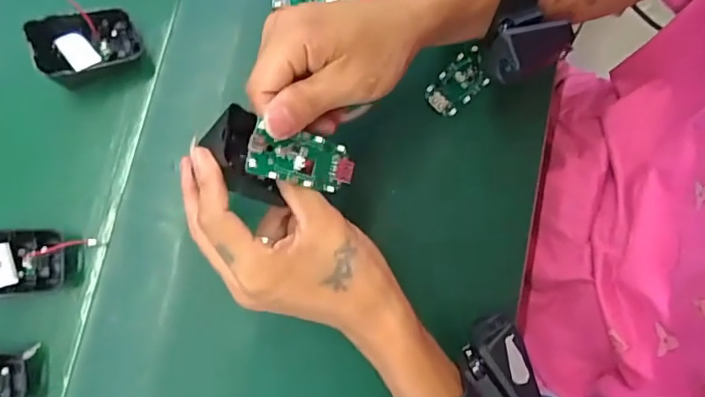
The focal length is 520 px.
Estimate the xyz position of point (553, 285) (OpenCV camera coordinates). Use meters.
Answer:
(0.174, 0.076, 0.453)

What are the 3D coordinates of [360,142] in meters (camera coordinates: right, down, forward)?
(0.006, -0.041, 0.376)

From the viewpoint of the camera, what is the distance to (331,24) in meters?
0.282

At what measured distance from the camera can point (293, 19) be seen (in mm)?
280

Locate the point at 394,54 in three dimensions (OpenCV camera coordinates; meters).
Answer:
(0.024, -0.083, 0.300)

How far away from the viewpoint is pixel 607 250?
426 millimetres

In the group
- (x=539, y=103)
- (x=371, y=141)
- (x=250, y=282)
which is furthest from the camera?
(x=539, y=103)

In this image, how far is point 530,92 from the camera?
0.417m

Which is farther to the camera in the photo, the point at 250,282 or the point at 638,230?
the point at 638,230

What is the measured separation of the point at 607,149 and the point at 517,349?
21.7 cm

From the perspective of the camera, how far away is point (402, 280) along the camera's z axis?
35.8cm

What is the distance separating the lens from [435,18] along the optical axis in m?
0.319

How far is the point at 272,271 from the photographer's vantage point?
0.905ft

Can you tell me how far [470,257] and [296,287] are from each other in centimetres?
15.5

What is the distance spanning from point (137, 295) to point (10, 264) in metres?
0.084

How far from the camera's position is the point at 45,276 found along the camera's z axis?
358mm

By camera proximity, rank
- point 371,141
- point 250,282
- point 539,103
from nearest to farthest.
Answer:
point 250,282, point 371,141, point 539,103

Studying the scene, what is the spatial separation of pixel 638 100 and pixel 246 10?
13.16 inches

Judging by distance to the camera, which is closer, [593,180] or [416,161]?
[416,161]

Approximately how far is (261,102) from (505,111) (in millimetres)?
216

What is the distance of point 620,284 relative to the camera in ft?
1.383

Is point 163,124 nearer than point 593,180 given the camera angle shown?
Yes

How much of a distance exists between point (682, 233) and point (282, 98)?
0.941 ft
